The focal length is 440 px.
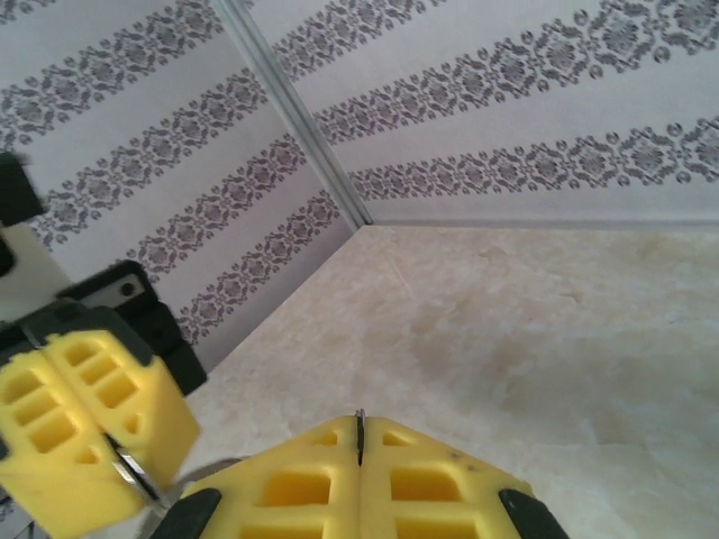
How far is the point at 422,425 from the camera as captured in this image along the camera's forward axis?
1.450 ft

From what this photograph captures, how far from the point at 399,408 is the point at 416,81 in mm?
444

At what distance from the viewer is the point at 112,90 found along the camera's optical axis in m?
0.684

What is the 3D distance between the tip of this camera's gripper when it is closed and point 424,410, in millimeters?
383

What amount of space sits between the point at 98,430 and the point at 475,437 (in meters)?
0.344

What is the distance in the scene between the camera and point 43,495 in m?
0.119

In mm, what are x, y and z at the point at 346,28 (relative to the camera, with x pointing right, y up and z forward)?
(-19, 360, 644)

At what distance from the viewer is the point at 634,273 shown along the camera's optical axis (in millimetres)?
452

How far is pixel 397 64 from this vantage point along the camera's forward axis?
62.6cm

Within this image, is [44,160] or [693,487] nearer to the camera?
[693,487]

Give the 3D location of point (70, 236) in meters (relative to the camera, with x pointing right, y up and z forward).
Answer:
(-0.444, 0.058, 0.671)

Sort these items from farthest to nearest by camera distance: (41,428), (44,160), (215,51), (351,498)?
(215,51)
(44,160)
(41,428)
(351,498)

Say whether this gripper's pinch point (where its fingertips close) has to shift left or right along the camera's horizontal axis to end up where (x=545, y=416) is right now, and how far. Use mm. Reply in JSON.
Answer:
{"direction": "right", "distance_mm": 160}

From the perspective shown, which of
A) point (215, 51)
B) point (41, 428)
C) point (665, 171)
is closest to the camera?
point (41, 428)

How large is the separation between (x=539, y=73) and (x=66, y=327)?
1.701 ft

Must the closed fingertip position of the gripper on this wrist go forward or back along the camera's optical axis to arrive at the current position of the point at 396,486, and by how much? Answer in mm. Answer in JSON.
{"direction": "back", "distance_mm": 24}

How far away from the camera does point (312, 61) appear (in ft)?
2.431

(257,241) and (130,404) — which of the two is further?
(257,241)

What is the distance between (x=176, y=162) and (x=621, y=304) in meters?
0.689

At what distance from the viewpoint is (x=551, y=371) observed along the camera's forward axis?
0.412 metres

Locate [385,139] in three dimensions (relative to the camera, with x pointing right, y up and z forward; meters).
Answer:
(0.044, 0.229, 0.753)

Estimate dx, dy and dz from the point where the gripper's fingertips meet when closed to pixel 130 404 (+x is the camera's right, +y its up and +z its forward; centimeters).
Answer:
(-7.0, -0.4, 4.0)

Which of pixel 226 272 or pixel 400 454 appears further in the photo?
pixel 226 272

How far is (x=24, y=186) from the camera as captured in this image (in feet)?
0.506

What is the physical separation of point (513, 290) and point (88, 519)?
0.484m

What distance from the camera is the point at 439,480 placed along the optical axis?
7.1 centimetres

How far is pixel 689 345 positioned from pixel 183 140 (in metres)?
0.752
